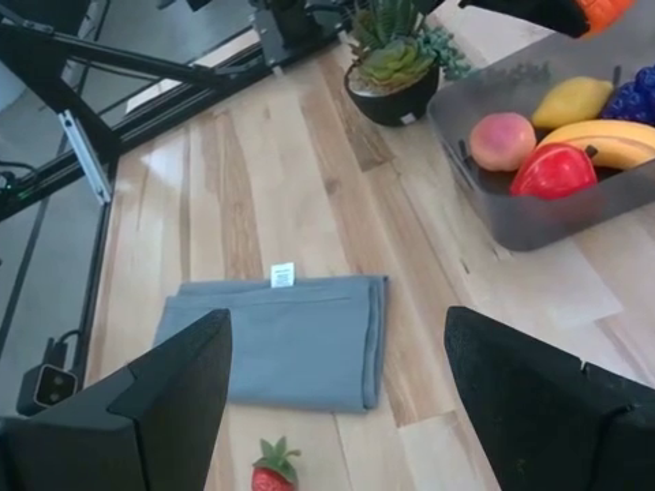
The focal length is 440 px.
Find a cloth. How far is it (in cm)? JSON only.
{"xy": [306, 325], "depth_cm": 38.9}
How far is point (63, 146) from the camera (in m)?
3.00
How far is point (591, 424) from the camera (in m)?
0.06
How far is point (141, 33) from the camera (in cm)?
340.4
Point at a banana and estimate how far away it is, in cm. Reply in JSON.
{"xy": [628, 142], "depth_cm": 32.8}
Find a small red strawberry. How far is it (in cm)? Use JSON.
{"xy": [273, 464], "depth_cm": 31.6}
